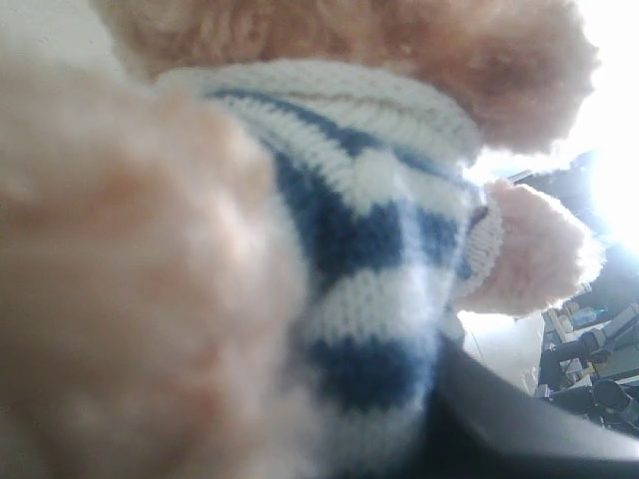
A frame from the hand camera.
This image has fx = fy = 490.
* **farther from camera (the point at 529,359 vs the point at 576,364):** The point at 576,364.
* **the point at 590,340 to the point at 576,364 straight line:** 0.11 m.
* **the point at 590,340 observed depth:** 1.62 m.
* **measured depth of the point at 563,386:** 1.55 m.
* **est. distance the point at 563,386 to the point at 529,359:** 0.33 m.
